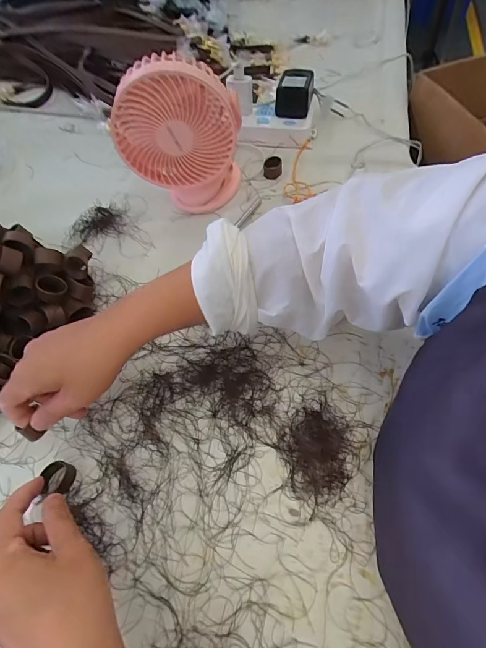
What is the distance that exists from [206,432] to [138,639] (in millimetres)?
165

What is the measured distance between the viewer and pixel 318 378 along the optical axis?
1.238 ft

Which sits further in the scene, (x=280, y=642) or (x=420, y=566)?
(x=280, y=642)

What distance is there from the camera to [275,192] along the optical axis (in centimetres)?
52.1

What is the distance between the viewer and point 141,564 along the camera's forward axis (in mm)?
306

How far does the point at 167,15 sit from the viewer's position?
2.127 ft

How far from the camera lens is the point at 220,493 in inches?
12.93

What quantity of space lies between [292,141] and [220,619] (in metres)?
0.582

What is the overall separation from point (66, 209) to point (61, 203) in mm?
16

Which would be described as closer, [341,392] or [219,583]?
[219,583]

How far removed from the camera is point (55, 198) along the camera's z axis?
1.855 feet

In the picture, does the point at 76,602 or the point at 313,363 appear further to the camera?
the point at 313,363

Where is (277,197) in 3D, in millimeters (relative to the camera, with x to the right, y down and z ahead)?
(49, -180, 511)

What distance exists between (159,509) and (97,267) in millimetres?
304

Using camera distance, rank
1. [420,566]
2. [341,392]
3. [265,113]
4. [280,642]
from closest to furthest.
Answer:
[420,566] → [280,642] → [341,392] → [265,113]

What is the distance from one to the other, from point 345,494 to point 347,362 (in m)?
0.131

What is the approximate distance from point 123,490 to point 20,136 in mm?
599

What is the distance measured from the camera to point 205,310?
0.306 metres

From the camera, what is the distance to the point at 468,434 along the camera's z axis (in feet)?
0.627

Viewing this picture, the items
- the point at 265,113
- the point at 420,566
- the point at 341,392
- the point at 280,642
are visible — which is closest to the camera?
the point at 420,566

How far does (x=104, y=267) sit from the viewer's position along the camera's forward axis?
470mm

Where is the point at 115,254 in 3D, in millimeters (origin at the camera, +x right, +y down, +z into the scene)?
(-170, -93, 481)

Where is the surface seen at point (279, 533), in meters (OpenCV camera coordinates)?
(0.031, 0.179, 0.308)
